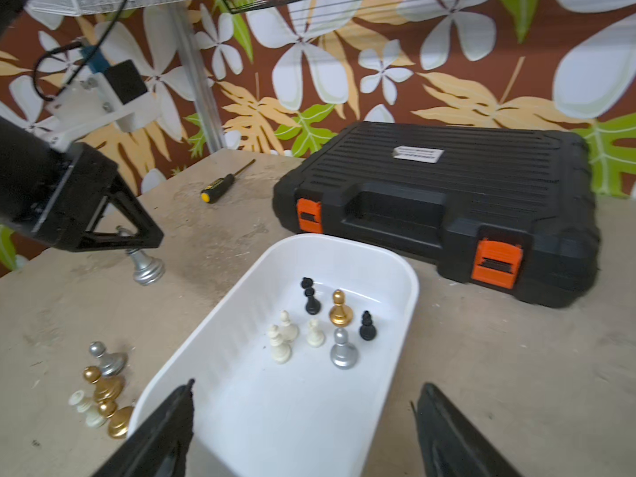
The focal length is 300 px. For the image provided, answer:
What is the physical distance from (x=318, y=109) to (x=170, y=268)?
0.427 meters

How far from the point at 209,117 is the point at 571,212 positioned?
0.787 m

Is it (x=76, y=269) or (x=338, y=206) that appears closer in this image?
(x=338, y=206)

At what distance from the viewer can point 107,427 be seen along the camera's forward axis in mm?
271

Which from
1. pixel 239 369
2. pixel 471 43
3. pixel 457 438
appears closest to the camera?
pixel 457 438

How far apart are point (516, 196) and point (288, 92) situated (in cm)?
50.2

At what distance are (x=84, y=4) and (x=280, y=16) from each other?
1.058ft

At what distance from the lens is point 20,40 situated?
0.460 meters

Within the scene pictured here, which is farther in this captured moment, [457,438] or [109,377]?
[109,377]

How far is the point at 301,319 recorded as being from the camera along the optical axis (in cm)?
33.5

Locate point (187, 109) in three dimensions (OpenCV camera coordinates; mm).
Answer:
(-344, -316, 756)

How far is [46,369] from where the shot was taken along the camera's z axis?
0.326 m

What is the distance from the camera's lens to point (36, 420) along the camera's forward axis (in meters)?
0.282

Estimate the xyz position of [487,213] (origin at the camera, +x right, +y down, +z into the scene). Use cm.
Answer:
(17.2, -2.4, 31.4)

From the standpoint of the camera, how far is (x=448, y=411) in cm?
8.3

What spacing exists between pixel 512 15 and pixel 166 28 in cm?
68.8

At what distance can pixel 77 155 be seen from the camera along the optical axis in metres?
0.184

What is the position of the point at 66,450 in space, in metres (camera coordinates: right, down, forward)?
(-0.226, 0.178, 0.259)

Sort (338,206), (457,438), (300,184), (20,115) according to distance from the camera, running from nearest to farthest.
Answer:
1. (457,438)
2. (338,206)
3. (300,184)
4. (20,115)

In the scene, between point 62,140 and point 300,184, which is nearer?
point 62,140

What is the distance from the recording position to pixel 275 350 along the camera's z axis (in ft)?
0.966

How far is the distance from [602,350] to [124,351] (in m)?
0.475

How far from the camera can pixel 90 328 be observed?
1.196ft
